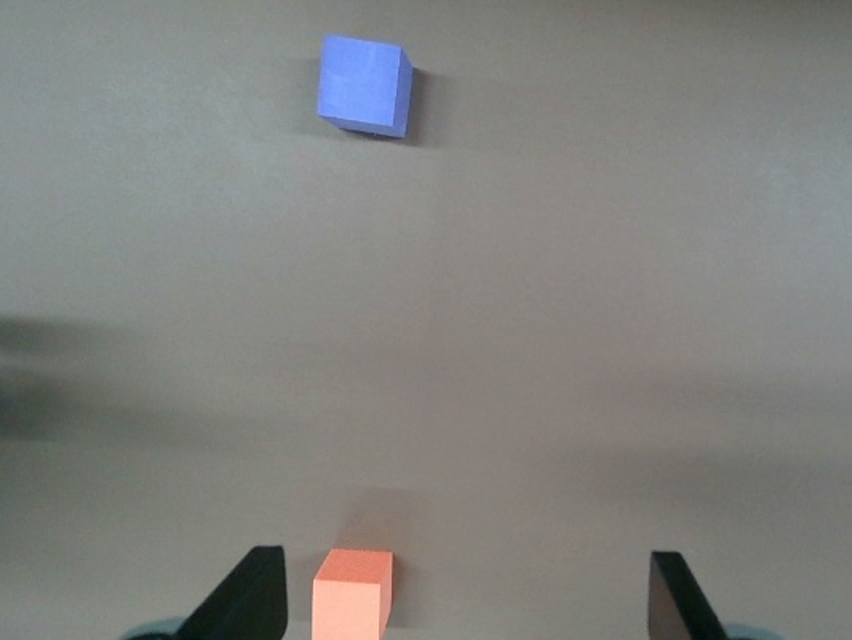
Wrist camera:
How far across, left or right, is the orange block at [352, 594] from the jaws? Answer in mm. 129 mm left.
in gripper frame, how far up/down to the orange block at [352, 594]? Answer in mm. 211 mm down.
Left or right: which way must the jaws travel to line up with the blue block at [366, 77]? Left.
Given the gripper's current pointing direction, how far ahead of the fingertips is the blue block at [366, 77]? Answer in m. 0.337 m.
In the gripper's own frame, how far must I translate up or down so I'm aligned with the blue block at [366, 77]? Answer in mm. 221 mm up.
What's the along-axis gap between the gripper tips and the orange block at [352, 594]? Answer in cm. 36.0 cm.
